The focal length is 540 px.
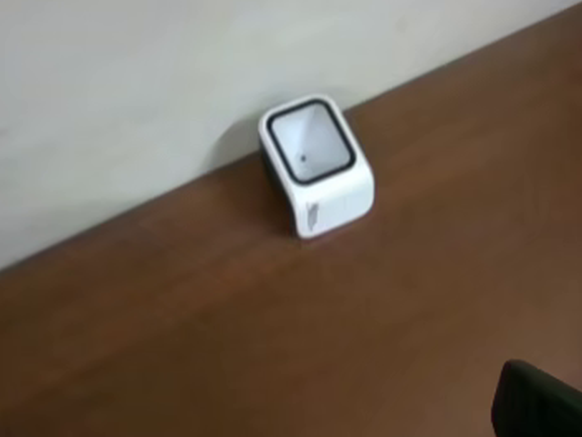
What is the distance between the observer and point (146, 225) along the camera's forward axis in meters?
0.596

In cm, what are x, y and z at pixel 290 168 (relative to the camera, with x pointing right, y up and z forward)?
(-0.2, 5.1, 54.5)

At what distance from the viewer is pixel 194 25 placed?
470 mm

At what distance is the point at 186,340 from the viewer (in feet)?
1.716

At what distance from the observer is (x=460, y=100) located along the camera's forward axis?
690 millimetres

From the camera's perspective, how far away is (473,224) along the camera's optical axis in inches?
23.24

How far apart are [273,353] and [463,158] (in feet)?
1.042

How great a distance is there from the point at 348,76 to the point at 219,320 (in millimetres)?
321

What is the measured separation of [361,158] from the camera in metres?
0.557

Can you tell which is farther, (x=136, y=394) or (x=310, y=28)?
(x=310, y=28)

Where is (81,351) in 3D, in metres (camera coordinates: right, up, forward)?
(-0.208, -0.132, 0.517)

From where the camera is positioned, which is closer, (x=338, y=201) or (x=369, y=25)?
(x=338, y=201)

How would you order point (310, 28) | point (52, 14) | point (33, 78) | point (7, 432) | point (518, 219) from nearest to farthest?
point (52, 14) < point (33, 78) < point (7, 432) < point (310, 28) < point (518, 219)

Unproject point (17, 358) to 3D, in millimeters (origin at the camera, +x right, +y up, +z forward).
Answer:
(-273, -140, 513)

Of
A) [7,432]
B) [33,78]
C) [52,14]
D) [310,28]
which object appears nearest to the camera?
[52,14]

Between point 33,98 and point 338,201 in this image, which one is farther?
point 338,201

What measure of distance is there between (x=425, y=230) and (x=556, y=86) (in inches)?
11.10

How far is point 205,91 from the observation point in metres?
0.538

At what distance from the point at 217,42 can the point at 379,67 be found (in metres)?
0.237

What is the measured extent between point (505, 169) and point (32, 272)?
54.0 cm

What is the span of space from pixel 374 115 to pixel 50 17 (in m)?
0.406

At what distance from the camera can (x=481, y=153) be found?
2.113ft

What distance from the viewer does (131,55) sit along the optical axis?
45.7 cm
